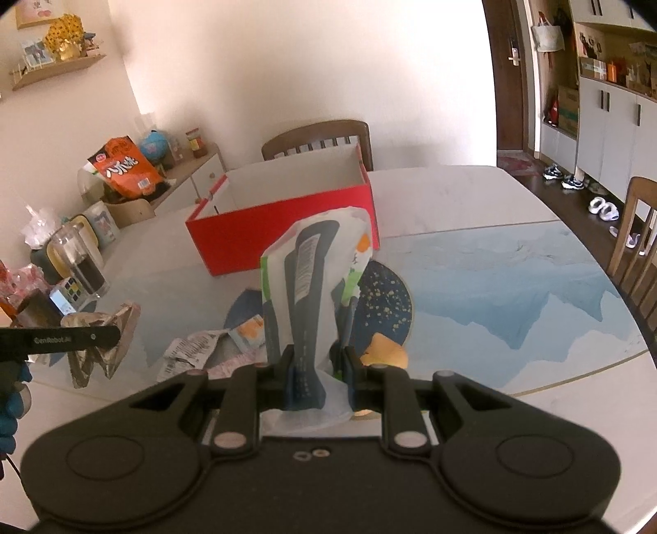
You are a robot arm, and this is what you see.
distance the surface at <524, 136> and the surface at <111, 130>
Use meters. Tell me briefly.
3.415 metres
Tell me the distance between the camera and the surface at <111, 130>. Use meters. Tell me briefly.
0.962 metres or so.
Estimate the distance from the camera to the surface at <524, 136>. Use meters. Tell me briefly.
Estimated at 2.385 metres.
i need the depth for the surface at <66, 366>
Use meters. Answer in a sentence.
The surface at <66, 366> sits about 0.381 metres away.
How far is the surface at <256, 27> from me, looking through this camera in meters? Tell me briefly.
Maybe 0.906 metres.
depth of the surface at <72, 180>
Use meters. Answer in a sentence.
The depth is 0.767 metres.
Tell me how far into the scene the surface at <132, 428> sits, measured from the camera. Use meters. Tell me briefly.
0.053 metres or so.
